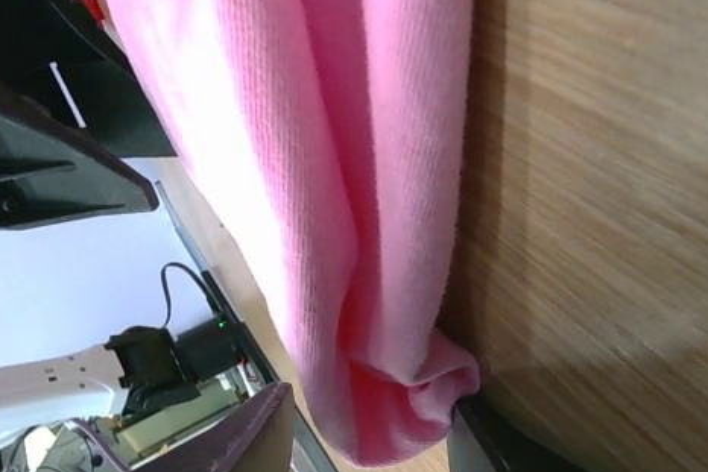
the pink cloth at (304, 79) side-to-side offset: left by 0.009 m
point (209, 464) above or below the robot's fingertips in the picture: below
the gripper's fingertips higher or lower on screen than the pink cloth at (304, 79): lower
